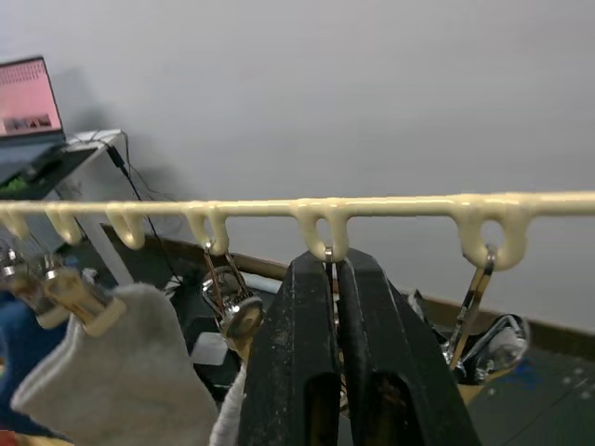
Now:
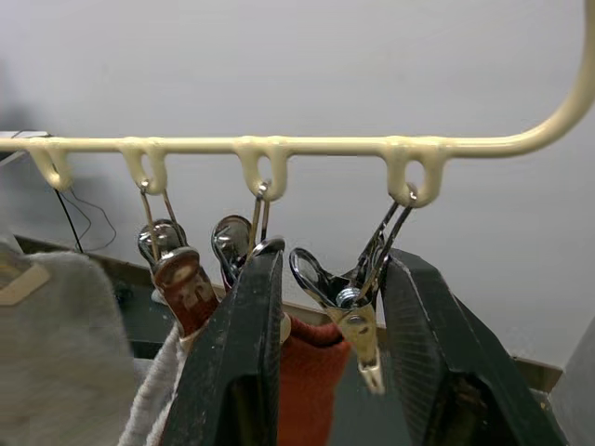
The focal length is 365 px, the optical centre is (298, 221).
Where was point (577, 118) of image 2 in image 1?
out of view
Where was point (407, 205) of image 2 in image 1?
moved
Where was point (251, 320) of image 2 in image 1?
on the gripper
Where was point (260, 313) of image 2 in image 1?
on the gripper
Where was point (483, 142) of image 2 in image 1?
moved
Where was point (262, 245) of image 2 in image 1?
moved
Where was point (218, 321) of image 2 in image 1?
on the gripper
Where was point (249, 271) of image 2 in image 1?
on the gripper
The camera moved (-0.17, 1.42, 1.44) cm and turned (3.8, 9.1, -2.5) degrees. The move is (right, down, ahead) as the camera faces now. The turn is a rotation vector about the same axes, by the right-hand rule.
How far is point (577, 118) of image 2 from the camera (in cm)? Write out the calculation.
Match in image 1: out of view, so can't triangulate
Estimated depth ≈ 7.4 cm
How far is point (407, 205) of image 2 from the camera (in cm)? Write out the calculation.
Match in image 1: it moved, so can't triangulate
Estimated depth ≈ 10.5 cm
